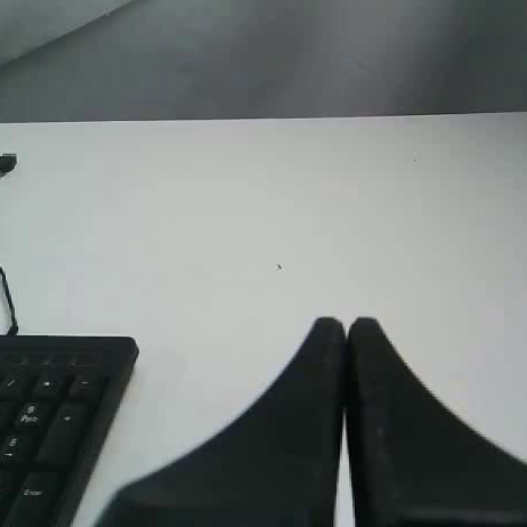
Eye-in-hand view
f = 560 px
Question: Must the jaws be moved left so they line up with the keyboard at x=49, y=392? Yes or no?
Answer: yes

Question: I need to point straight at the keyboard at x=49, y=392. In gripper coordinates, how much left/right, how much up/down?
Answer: 15.5 centimetres left, 11.4 centimetres down

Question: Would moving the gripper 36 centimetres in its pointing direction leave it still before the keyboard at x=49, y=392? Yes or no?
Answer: no

